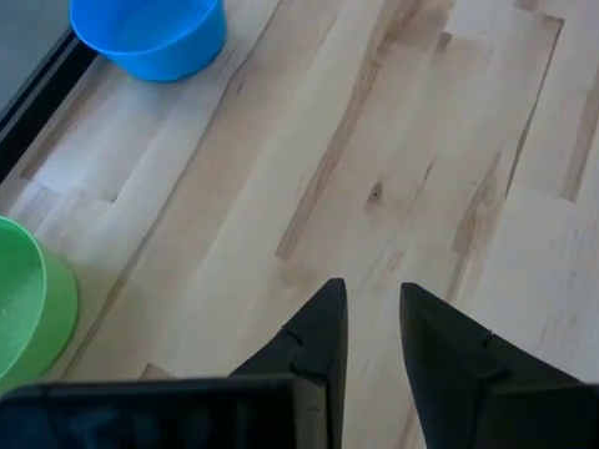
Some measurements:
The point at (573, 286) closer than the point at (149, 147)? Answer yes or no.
Yes
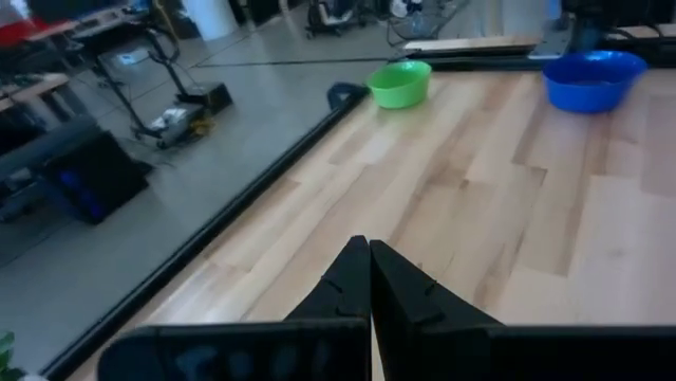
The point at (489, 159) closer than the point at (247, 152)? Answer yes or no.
Yes
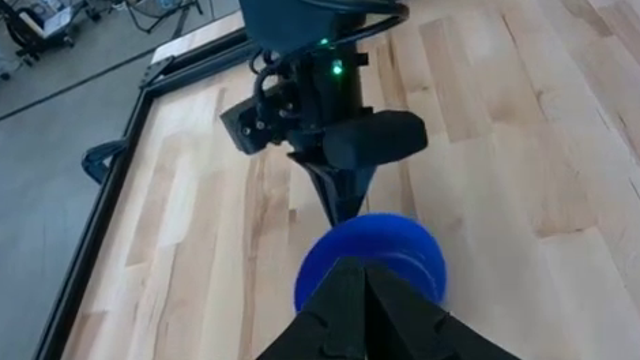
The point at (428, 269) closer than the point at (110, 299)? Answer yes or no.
Yes
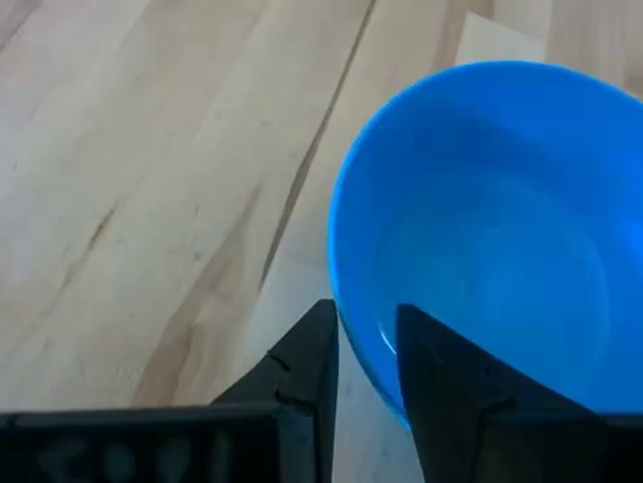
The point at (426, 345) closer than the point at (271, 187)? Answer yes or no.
Yes
